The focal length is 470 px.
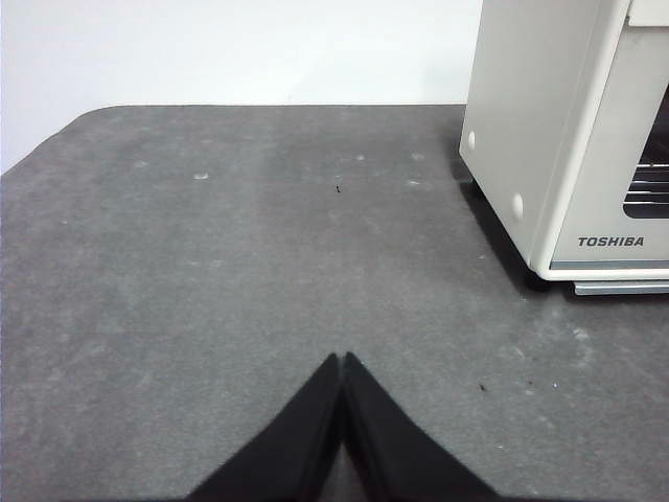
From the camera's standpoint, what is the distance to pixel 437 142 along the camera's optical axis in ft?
1.920

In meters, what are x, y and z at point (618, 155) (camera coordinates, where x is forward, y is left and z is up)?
(0.262, -0.151, 0.053)

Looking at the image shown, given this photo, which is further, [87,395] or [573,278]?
[573,278]

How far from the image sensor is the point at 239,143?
1.898 feet

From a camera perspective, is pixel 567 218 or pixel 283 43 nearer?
pixel 567 218

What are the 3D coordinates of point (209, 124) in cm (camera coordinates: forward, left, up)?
(63.4, 17.7, 16.9)

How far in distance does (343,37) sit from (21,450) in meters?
0.604

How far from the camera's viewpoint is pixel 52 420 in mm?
247

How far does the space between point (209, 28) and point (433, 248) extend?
1.547 ft

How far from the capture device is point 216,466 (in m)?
0.226

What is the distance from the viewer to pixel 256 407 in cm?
25.5

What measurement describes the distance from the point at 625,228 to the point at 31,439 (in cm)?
34.9

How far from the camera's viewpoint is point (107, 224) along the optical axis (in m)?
0.415

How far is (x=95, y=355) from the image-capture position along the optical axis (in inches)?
11.27

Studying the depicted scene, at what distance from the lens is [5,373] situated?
27.3 cm

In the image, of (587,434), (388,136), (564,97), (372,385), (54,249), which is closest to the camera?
(372,385)

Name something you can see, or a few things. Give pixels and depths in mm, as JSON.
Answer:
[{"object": "counter", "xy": [209, 271], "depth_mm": 357}]

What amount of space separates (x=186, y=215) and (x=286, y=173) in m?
0.125
